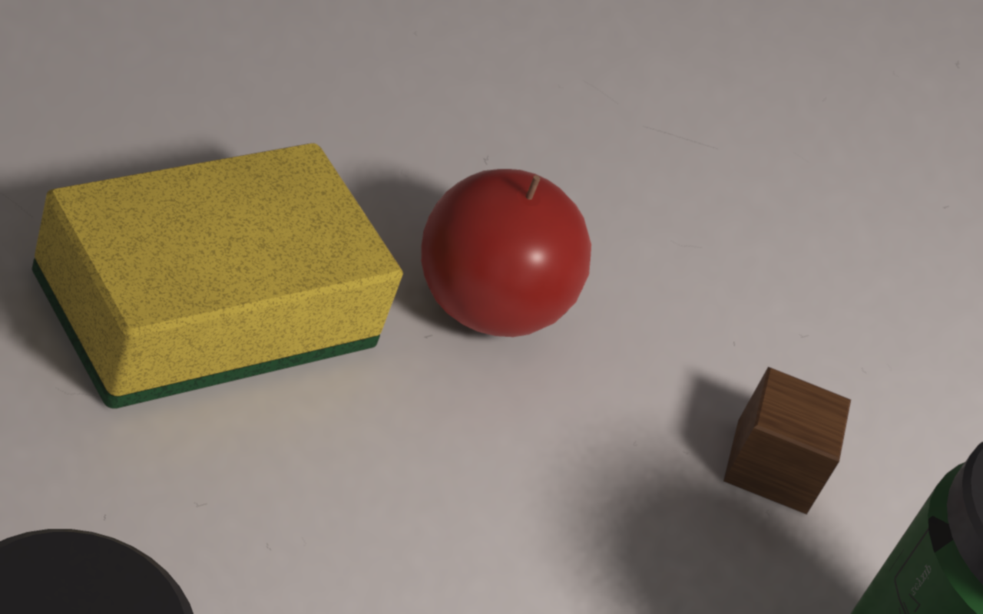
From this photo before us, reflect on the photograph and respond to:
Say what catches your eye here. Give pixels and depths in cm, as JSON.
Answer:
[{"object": "block", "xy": [788, 440], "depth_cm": 81.0}]

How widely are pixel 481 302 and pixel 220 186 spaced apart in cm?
10.4

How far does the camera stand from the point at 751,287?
0.913 metres

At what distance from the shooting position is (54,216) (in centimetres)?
77.7

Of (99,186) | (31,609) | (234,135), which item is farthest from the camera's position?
(234,135)

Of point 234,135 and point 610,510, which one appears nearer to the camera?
point 610,510

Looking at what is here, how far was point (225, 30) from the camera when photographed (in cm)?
93.0

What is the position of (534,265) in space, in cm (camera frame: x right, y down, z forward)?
(1.6, -1.5, 81.1)

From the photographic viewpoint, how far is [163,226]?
0.783 meters

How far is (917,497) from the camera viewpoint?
2.808ft

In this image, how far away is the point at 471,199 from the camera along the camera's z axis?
81.9 cm

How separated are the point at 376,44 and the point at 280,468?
24.5 cm

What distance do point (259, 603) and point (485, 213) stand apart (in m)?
0.171

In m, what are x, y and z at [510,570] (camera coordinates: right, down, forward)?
(0.007, 0.092, 0.774)

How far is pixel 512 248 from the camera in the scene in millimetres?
809

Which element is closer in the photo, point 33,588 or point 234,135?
point 33,588

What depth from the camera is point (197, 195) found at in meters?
0.799

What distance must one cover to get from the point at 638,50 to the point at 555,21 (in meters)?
0.040
